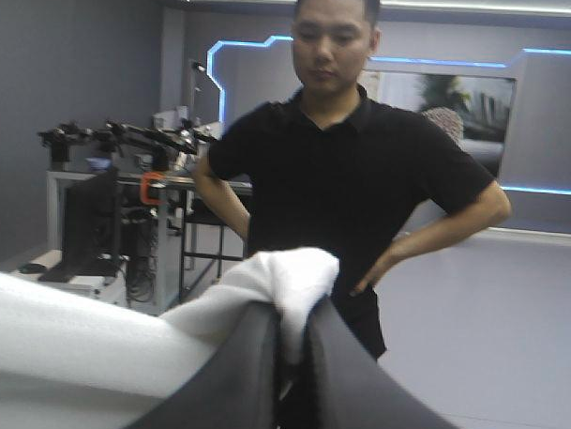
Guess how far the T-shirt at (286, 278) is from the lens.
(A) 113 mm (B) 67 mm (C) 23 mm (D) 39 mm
A
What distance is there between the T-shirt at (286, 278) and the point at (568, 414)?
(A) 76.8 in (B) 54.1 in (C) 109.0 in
C
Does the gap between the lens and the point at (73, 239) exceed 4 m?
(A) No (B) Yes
A
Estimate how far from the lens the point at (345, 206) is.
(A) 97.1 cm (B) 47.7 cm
A
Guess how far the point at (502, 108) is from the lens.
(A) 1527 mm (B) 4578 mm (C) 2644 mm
B
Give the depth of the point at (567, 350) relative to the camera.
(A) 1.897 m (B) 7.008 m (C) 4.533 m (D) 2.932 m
D
